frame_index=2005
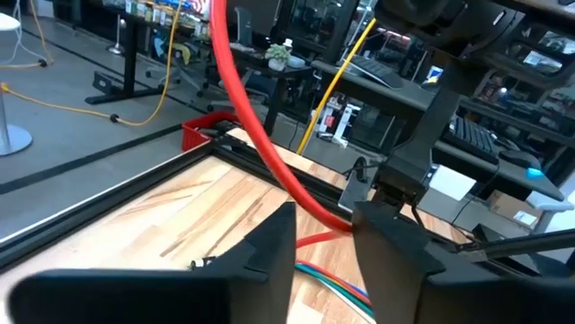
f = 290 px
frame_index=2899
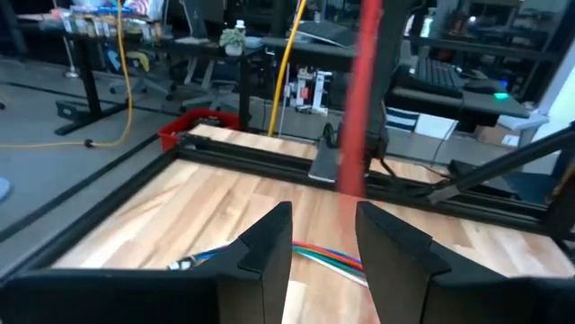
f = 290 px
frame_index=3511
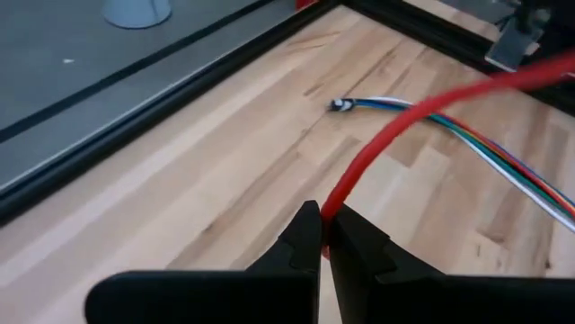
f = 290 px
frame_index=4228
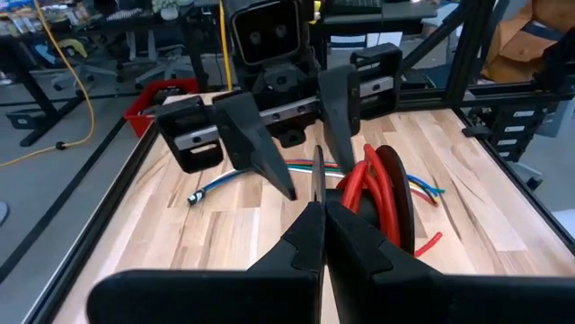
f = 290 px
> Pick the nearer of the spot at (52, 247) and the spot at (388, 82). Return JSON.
{"estimate": "spot at (388, 82)"}
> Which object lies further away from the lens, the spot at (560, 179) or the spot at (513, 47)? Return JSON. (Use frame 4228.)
{"estimate": "spot at (560, 179)"}
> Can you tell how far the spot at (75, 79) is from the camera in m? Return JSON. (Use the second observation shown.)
{"estimate_m": 3.61}
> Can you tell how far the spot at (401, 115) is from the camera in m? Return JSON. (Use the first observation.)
{"estimate_m": 0.88}
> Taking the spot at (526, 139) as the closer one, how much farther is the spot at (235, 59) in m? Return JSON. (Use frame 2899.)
{"estimate_m": 0.53}
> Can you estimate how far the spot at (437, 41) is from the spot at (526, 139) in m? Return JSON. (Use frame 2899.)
{"estimate_m": 2.22}
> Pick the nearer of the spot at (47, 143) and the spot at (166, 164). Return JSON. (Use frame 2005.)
{"estimate": "spot at (166, 164)"}
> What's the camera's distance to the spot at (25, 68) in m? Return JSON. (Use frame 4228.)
{"estimate_m": 2.38}
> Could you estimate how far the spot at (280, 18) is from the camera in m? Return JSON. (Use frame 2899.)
{"estimate_m": 0.96}
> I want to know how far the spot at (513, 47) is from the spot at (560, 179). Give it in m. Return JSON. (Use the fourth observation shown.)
{"estimate_m": 0.82}
